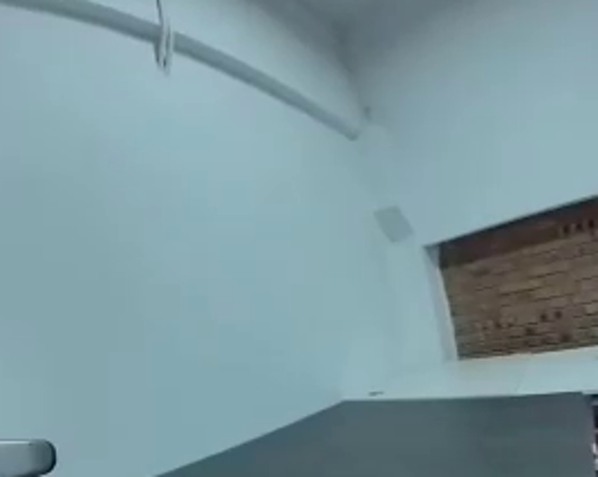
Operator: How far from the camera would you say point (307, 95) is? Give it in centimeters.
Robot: Somewhere near 155.6 centimeters.
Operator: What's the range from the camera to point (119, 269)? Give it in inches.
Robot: 28.0 inches or so.
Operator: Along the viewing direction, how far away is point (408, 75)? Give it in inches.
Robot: Point (408, 75) sits about 73.7 inches away.
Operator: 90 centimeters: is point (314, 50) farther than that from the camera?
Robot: yes
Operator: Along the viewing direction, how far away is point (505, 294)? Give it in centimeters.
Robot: Its depth is about 155.9 centimeters.
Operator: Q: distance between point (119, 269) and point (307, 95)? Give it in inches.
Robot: Roughly 46.6 inches in a straight line.
